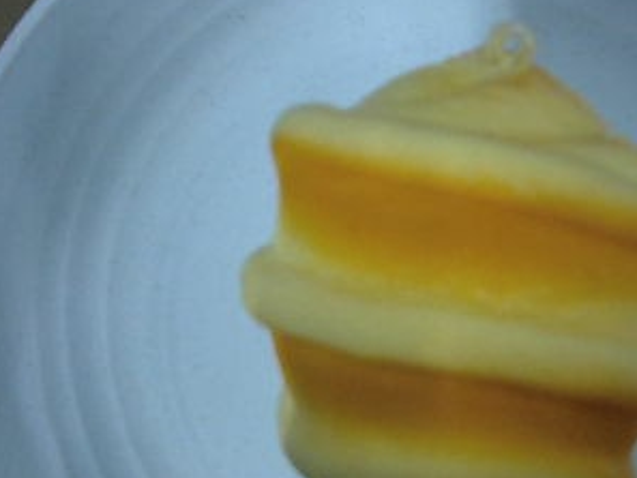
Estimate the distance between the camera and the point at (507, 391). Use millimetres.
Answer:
roughly 112 mm
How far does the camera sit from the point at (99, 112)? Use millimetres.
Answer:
roughly 200 mm
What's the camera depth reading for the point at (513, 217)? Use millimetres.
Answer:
roughly 111 mm
